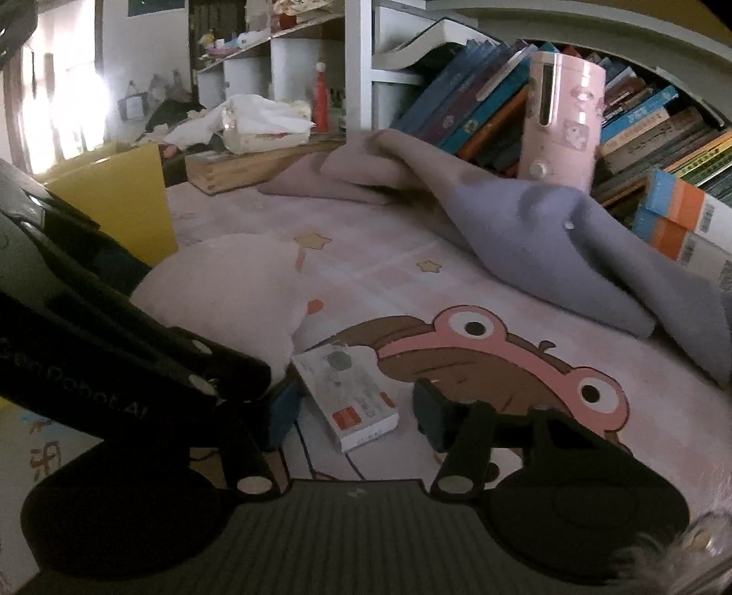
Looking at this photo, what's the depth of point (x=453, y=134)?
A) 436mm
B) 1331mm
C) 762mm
A
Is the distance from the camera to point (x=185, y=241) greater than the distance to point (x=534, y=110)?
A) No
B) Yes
B
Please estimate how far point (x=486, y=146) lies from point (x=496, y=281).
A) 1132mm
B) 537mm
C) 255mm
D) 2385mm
C
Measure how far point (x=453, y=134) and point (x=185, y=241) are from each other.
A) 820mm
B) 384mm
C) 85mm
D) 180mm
B
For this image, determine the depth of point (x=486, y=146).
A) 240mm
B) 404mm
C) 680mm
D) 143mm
B
